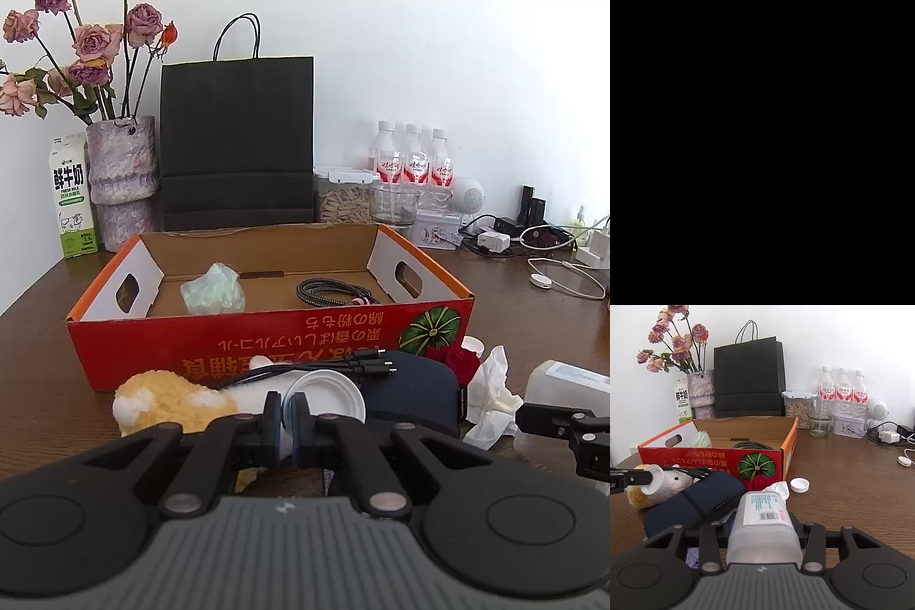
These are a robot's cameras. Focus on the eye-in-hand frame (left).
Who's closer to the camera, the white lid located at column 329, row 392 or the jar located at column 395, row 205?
The white lid.
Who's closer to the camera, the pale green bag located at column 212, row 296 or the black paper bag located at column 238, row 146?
The pale green bag.
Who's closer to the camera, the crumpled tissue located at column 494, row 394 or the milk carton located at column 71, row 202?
The crumpled tissue.
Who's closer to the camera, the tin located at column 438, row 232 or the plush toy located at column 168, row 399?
The plush toy.
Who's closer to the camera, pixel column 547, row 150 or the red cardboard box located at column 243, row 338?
The red cardboard box located at column 243, row 338.
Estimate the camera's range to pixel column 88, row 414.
Approx. 23.2 cm.
